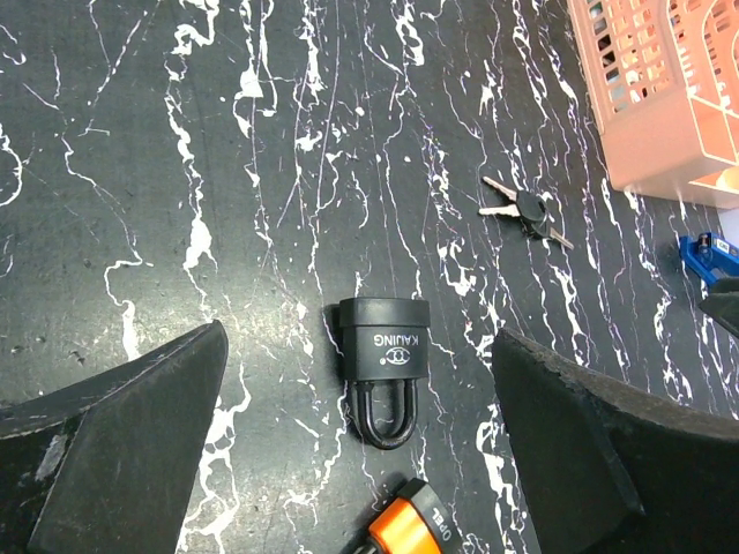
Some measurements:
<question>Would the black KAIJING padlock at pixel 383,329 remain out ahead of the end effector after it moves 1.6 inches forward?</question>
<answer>Yes.</answer>
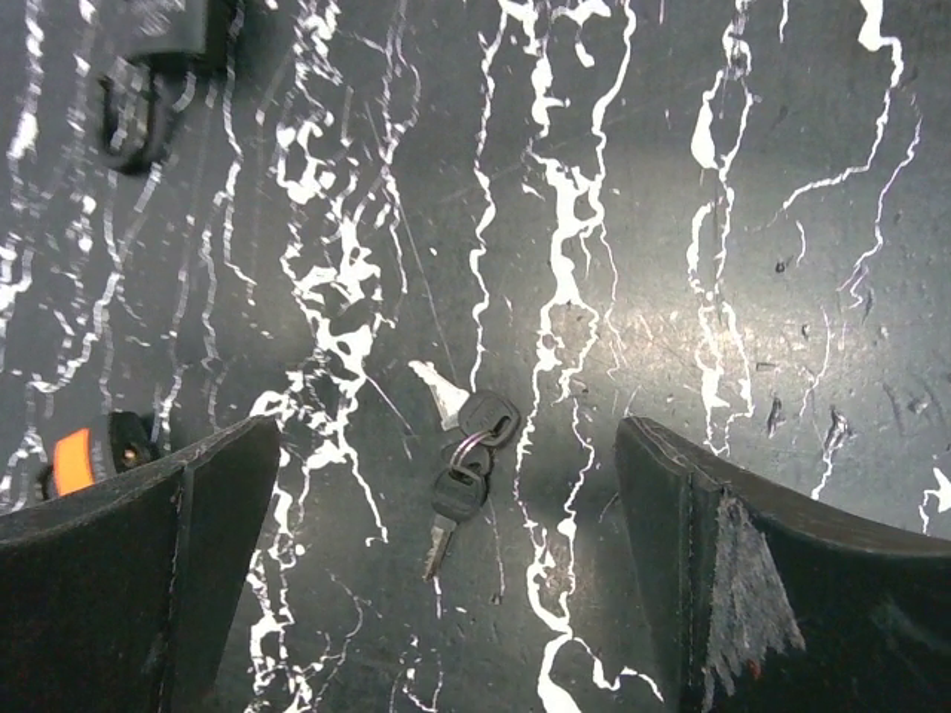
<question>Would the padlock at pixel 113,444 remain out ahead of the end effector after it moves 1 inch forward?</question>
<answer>Yes.</answer>
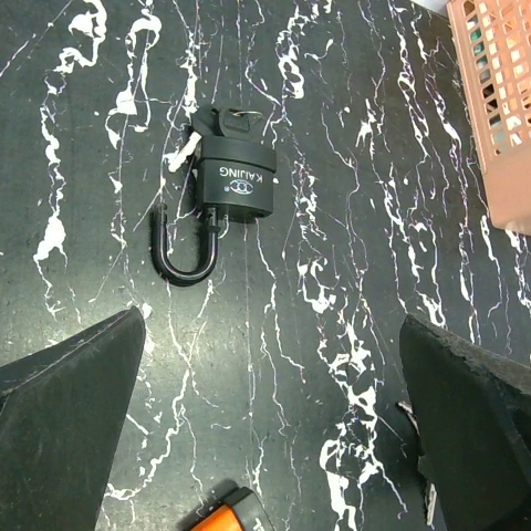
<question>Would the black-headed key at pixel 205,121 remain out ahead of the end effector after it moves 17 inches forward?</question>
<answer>No.</answer>
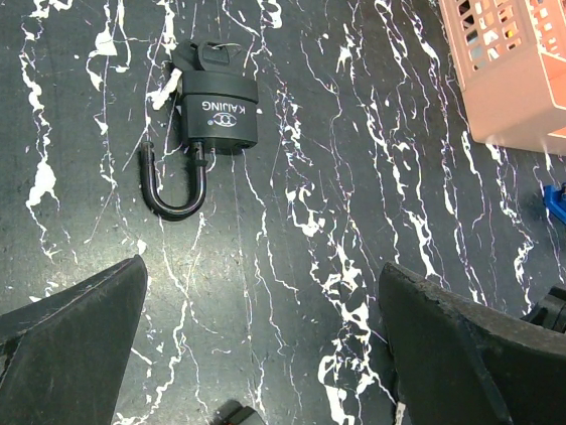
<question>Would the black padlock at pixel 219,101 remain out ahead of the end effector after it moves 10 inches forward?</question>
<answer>No.</answer>
